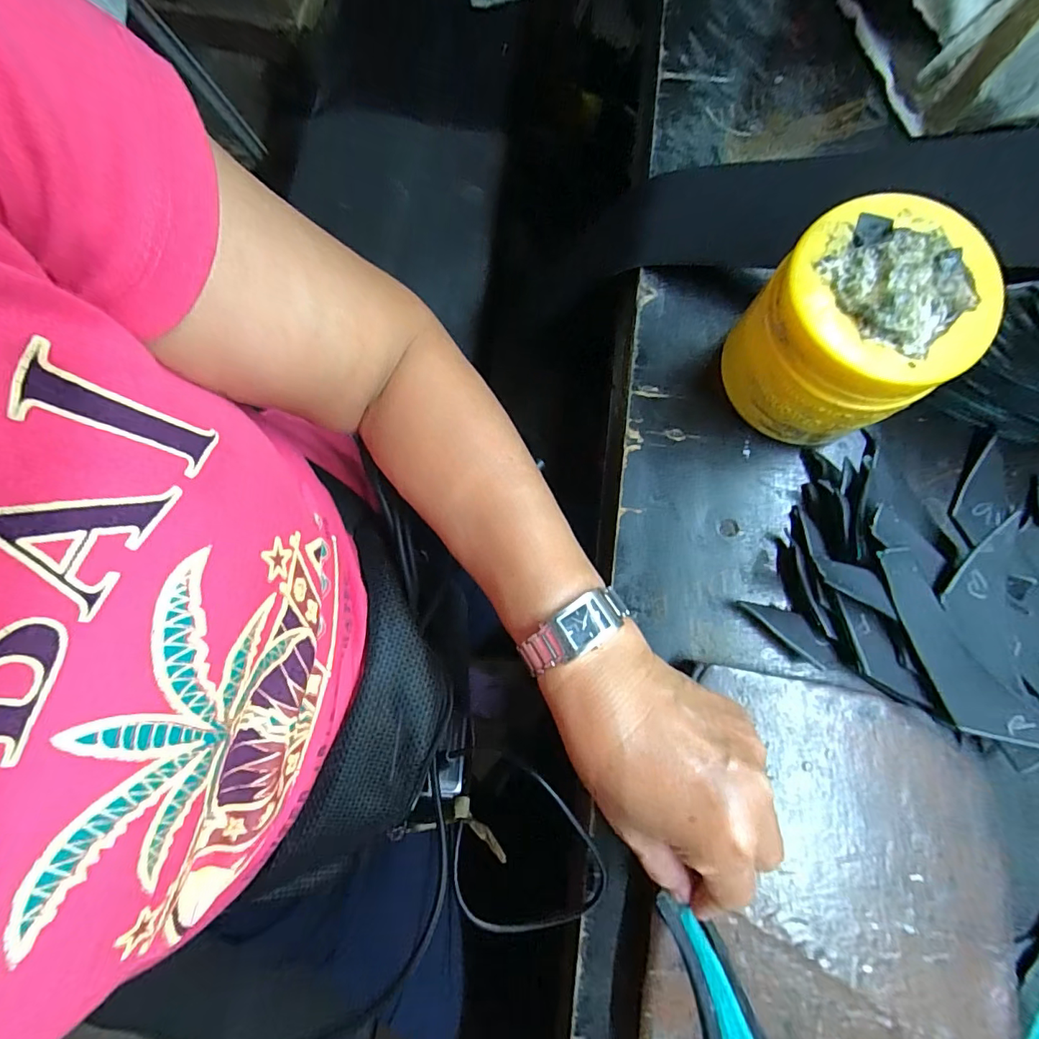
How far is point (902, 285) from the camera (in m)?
0.222
